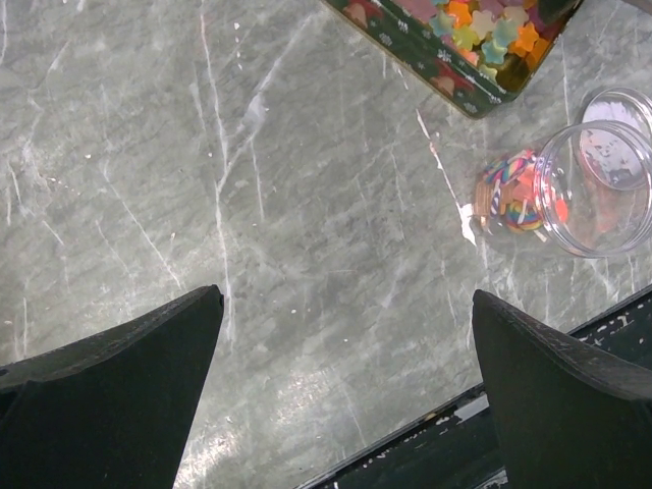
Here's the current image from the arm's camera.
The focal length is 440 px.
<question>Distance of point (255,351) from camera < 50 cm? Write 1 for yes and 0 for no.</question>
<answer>1</answer>
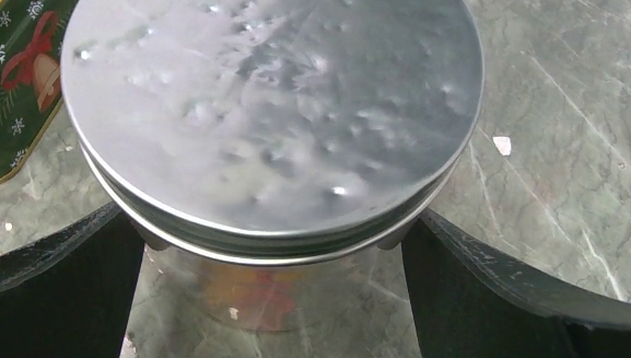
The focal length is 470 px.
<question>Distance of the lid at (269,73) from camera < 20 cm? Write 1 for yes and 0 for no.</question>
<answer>1</answer>
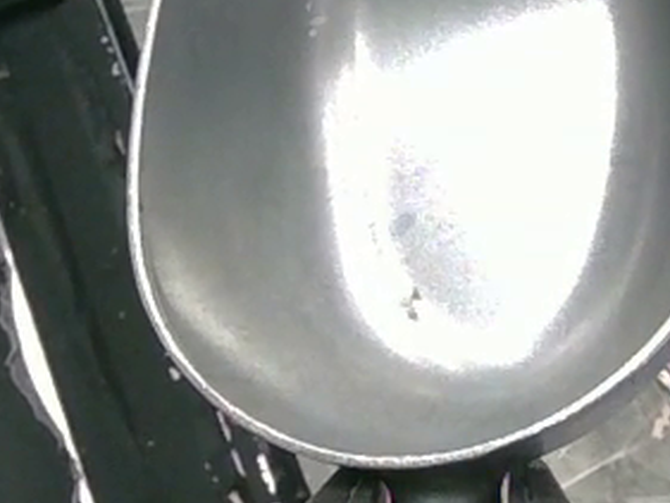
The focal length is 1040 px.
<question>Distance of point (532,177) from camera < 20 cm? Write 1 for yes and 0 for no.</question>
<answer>1</answer>
